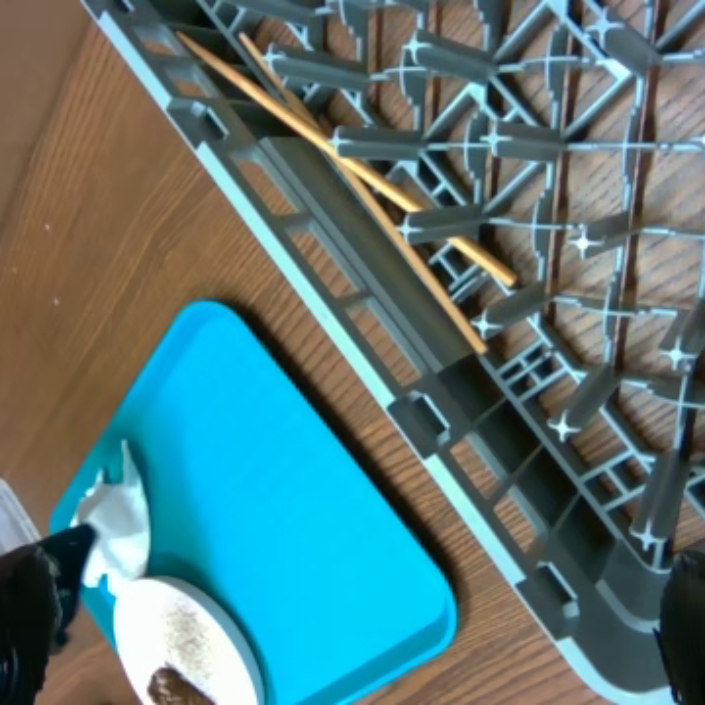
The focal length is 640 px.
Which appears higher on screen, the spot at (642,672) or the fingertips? The fingertips.
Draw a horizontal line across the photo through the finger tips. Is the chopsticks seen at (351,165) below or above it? Above.
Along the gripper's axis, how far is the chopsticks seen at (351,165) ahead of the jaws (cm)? 28.7 cm.
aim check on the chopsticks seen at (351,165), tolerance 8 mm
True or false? False.
